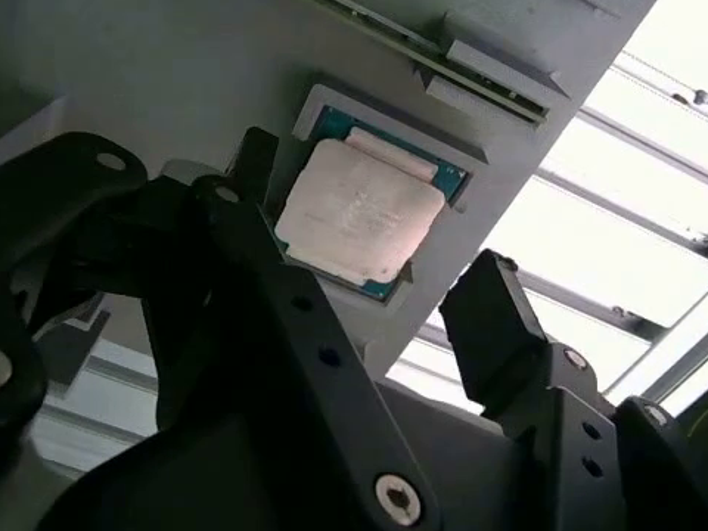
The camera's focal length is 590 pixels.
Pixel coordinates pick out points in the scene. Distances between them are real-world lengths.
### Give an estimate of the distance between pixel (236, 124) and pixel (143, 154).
Around 0.033 m

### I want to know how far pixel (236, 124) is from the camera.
Around 0.178 m

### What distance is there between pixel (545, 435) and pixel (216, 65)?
Around 0.135 m

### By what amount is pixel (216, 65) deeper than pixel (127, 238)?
Around 0.072 m

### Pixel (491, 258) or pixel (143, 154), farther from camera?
Pixel (143, 154)

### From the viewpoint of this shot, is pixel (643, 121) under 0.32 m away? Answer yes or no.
Yes

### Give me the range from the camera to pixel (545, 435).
Around 0.089 m

